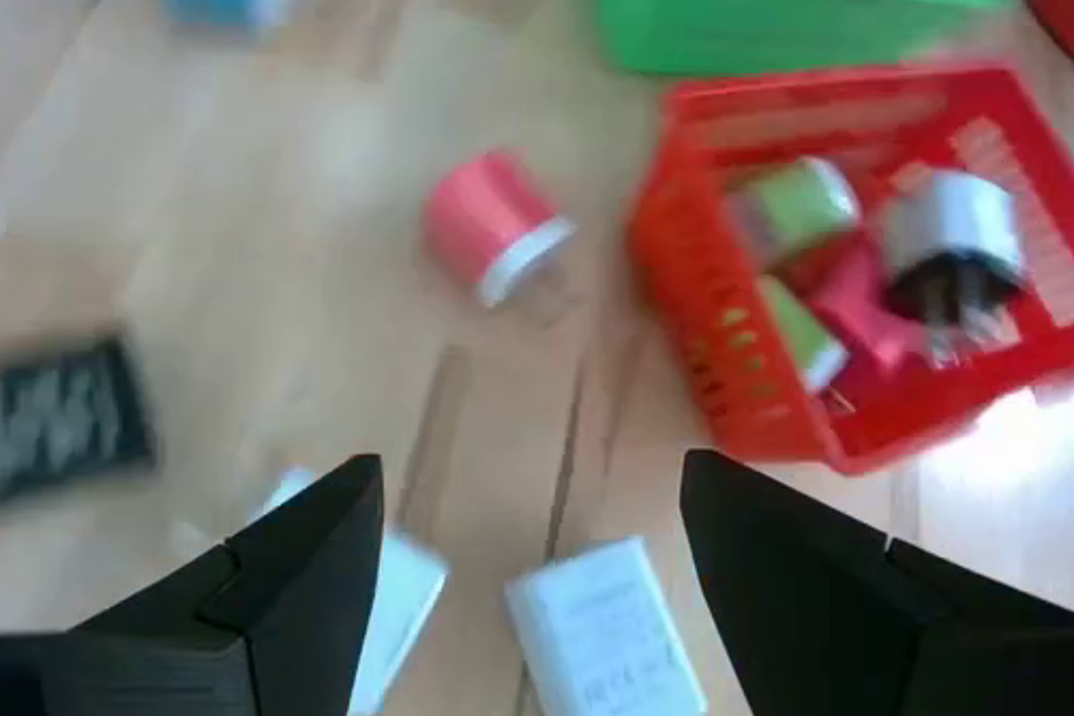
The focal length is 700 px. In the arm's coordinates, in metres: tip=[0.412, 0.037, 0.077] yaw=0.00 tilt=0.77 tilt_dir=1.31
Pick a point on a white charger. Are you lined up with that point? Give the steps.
White charger: pixel (614, 644)
Spot straight below the gripper: (443, 562)
Offset right in the image: about 0.039 m
Offset up in the image: about -0.021 m
Image right, in the arm's axes = (cos(yaw), sin(yaw)) = (cos(0.00), sin(0.00)) = (1.000, 0.000)
Image up, in the arm's axes = (-sin(yaw), cos(yaw)) = (0.000, 1.000)
Move = offset right * image right + offset up * image up = 0.039 * (1.000, 0.000) + (-0.021) * (0.000, 1.000) = (0.039, -0.021) m
Target = tip + move = (0.412, 0.037) + (0.039, -0.021) = (0.451, 0.016) m
Length of the move = sqrt(0.039^2 + (-0.021)^2) = 0.044 m
Lined up (within 0.02 m)? 0.044 >= 0.02, so no
